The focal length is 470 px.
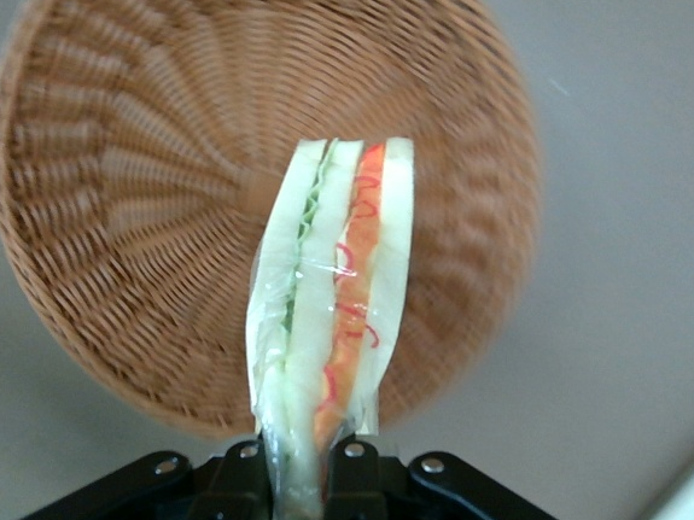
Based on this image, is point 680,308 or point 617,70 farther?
point 680,308

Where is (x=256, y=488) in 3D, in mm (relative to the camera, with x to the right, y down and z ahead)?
(-20, 50, 103)

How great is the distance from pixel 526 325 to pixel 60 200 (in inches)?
11.90

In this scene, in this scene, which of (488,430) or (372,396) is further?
(488,430)

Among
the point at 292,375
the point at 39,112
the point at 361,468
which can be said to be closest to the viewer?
the point at 361,468

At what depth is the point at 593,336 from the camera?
30.5 cm

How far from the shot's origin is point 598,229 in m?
0.29

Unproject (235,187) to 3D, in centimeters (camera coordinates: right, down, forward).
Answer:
(-6.8, -4.4, 28.8)

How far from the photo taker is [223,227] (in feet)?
0.96

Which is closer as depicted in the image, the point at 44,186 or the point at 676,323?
the point at 44,186

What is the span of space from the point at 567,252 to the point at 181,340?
25.7cm

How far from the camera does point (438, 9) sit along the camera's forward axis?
0.22 m

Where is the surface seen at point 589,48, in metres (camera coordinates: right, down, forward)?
(0.140, -0.122, 0.268)

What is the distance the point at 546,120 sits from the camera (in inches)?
10.95

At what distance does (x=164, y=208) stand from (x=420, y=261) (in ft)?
0.54

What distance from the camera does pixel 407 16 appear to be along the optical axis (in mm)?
238

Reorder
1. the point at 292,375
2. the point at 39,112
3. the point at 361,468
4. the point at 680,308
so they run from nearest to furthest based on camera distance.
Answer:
the point at 361,468, the point at 292,375, the point at 39,112, the point at 680,308

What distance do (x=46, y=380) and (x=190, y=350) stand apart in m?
0.13

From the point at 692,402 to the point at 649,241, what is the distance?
117 millimetres

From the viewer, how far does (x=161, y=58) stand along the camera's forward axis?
10.85 inches

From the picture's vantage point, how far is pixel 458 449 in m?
0.33

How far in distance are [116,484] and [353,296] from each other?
0.08m

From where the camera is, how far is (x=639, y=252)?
0.955 feet
